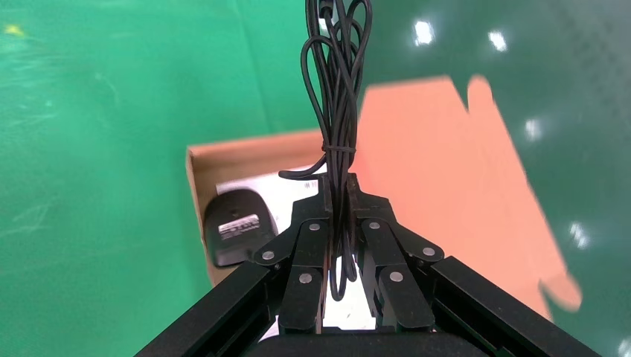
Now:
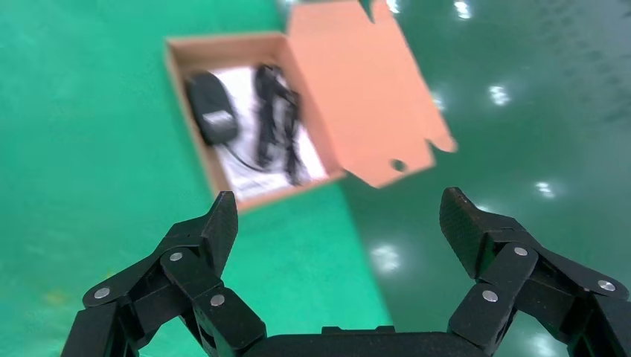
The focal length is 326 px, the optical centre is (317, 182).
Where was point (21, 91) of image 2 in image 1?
out of view
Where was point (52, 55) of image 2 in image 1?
[17, 147]
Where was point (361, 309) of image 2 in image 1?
out of view
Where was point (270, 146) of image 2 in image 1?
hidden
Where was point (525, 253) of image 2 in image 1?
on the gripper
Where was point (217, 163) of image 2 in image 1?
hidden
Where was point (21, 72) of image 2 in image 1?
out of view
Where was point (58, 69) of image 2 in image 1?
[18, 170]
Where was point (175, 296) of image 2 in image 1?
on the gripper
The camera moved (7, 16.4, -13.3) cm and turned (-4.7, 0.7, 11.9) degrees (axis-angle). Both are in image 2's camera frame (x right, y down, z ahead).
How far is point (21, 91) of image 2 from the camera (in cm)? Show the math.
Match in image 1: out of view, so can't triangulate
Depth ≈ 38.1 cm
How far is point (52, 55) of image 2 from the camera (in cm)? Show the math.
Match in image 1: (17, 147)
Lens distortion: small
With the camera's turn undone = (17, 147) rotated by (4.7, -0.7, -11.9) degrees = (5, 184)
Parallax in y = 184 − 55 = 129 px
Pixels from centre = 184 − 182 = 2 px
Depth = (focal length × move down − pixels from centre × move ahead) / parallax = (326 × 16.4 − 2 × (-13.3)) / 129 = (5346.4 − (-26.6)) / 129 = 5373 / 129 = 41.7 cm
